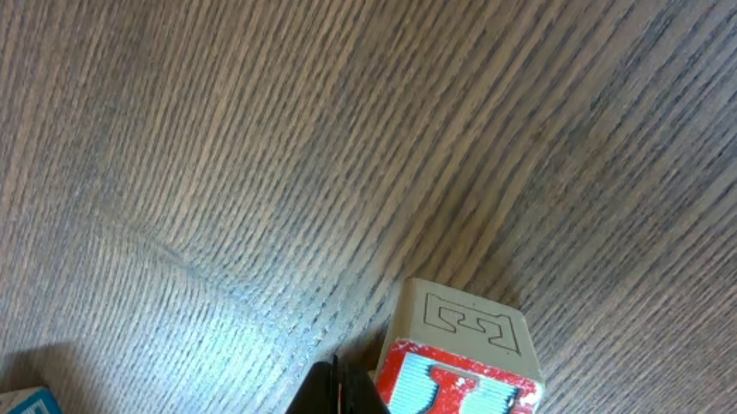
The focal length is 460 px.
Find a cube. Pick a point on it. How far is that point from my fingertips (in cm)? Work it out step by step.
Where the fingertips would meet: at (337, 383), depth ≈ 9.5 cm
Cube: at (460, 385), depth ≈ 8.9 cm
Ahead = object depth - fingertip depth = 8.9 - 9.5 = -0.6 cm
Right of the fingertips ≈ 2.4 cm
Down from the fingertips ≈ -0.2 cm
Distance = √(ahead² + right² + down²) = √((-0.6)² + 2.4² + (-0.2)²) = 2.5 cm
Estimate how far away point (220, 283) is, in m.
0.131
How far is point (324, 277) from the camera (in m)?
0.123
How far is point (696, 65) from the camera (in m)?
0.091
